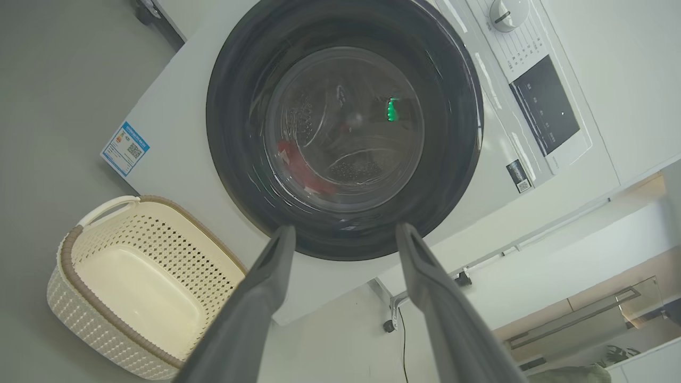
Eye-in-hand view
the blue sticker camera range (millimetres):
456
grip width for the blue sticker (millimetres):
58
